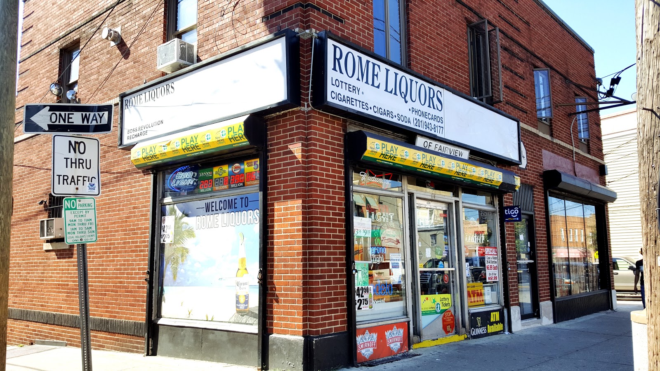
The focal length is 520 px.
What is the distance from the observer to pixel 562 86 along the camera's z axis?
1472 centimetres

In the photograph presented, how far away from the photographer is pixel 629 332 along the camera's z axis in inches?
422

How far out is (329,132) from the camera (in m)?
7.20

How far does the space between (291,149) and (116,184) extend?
451 cm

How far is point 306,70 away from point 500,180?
525cm

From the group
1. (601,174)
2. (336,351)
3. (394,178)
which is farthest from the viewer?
(601,174)

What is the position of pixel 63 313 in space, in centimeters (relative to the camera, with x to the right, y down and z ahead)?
(-544, 261, 1052)

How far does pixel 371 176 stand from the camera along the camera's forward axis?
7.96 metres

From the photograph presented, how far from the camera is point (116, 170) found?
32.2 ft

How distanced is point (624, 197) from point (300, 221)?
2522 cm

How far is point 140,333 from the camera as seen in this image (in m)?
8.70

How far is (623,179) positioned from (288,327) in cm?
2542

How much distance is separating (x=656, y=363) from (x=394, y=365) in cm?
355

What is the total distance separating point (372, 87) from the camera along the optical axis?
7617 mm

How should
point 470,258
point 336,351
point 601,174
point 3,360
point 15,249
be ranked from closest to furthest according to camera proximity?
point 3,360 < point 336,351 < point 470,258 < point 15,249 < point 601,174

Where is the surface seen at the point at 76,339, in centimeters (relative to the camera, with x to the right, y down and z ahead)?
(-496, 301, 1007)

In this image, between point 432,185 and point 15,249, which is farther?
point 15,249

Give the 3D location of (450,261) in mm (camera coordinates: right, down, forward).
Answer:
(2224, 1400, 9539)

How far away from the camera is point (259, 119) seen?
7.21 metres

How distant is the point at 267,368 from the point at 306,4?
16.2 ft

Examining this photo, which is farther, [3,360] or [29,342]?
[29,342]

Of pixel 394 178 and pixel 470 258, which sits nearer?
pixel 394 178

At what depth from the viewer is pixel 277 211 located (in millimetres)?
7035
